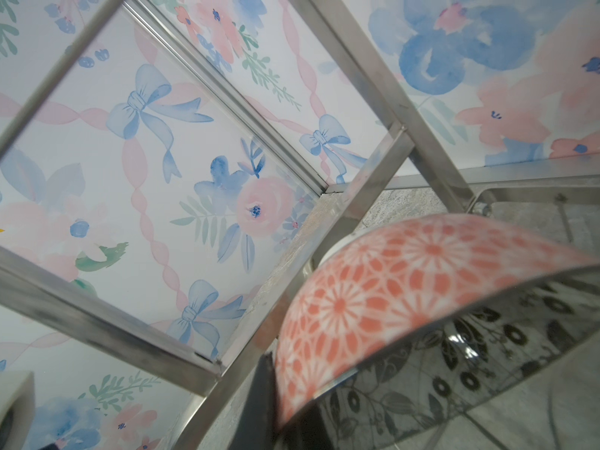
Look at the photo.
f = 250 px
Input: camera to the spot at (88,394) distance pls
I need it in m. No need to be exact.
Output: 0.45 m
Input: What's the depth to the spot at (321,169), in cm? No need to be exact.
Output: 57 cm
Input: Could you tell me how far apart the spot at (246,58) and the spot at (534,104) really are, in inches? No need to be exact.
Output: 15 in
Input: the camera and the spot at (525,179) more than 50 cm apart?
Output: no
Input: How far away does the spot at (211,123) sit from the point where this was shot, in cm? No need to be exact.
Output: 52 cm
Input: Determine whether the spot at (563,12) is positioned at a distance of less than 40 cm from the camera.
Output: yes
